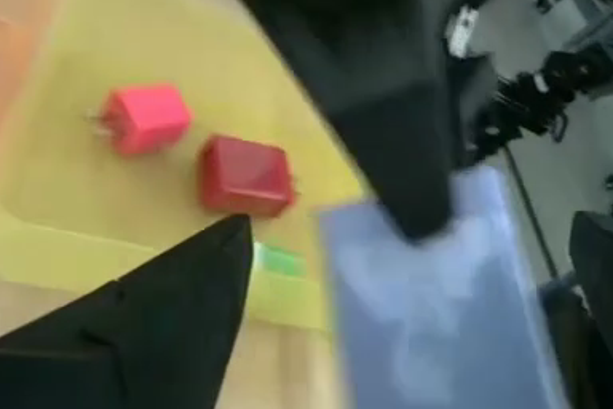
<question>How far is it from the fingertips to the red charger block located at (246, 182)? Tell me briefly.</question>
<answer>About 23.4 centimetres.</answer>
